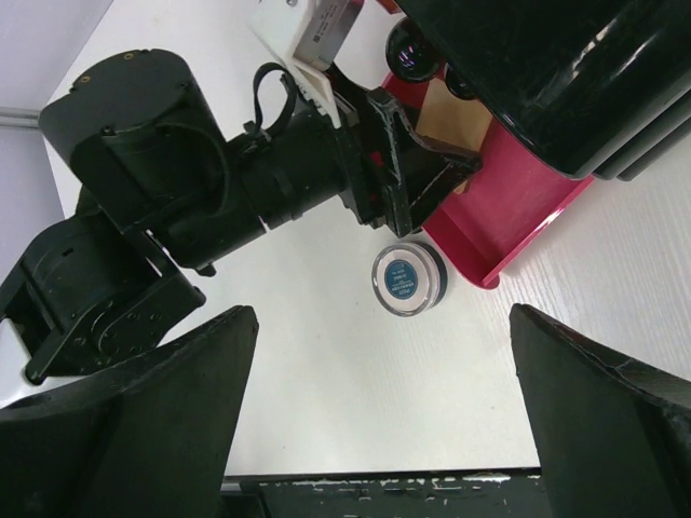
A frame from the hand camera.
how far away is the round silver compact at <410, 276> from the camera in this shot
Approximately 0.388 m.
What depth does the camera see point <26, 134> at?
About 0.959 m.
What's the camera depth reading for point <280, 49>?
Approximately 0.220 m.
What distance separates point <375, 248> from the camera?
It's 0.441 m away.
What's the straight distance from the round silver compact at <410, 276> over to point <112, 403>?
It comes to 0.326 m.
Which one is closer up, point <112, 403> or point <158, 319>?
Closer: point <112, 403>
